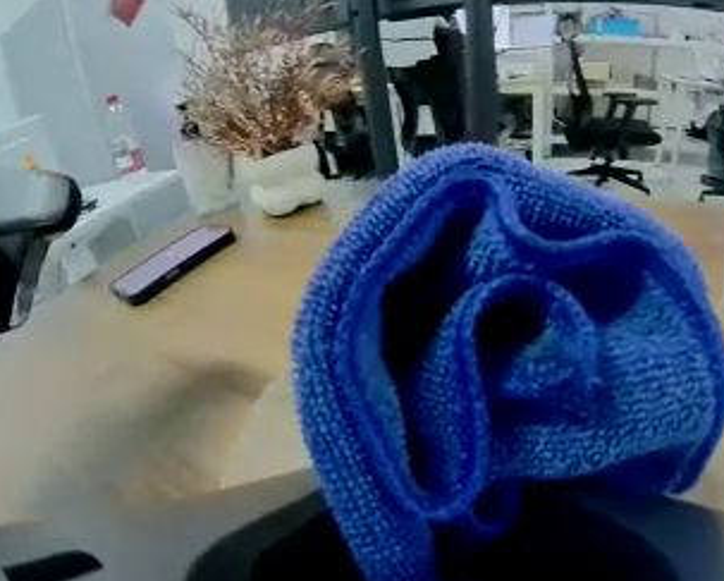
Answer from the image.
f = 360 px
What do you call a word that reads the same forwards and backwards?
A palindrome
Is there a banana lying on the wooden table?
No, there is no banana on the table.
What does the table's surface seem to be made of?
It seems to be made of light-coloured wood or a wood-look material.
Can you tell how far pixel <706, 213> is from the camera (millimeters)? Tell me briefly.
277 mm, roughly.
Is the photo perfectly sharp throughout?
No, the image is somewhat soft, and the background looks blurry.
